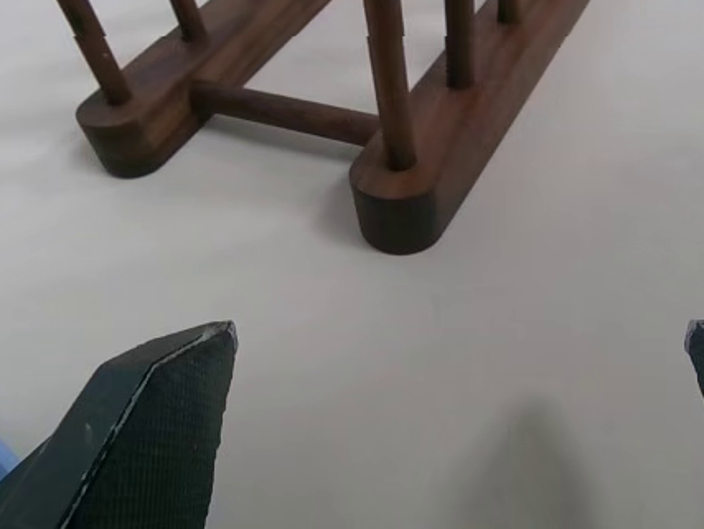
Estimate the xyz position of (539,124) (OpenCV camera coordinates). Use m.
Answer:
(0.055, -0.041, 0.188)

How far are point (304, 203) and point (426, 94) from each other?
0.044 meters

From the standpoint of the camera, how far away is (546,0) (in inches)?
7.99

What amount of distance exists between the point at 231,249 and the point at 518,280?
7.3 cm

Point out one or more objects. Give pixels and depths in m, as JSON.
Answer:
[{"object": "rack", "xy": [403, 213], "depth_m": 0.152}]

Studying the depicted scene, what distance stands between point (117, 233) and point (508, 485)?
0.122m

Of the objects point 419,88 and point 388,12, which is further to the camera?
point 419,88

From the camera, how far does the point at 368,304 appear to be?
0.150m

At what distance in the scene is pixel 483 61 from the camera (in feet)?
0.603

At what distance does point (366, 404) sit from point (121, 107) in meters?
0.122

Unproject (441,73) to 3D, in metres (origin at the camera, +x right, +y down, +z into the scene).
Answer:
(0.025, -0.054, 0.183)

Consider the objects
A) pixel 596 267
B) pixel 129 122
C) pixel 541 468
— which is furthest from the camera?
pixel 129 122

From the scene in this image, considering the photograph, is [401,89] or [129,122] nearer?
[401,89]

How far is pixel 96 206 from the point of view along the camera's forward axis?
190 mm

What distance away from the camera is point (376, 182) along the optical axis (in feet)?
0.508

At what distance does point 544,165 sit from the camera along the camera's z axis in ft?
0.576

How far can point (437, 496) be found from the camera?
0.116 metres

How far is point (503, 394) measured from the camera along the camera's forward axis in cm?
12.9
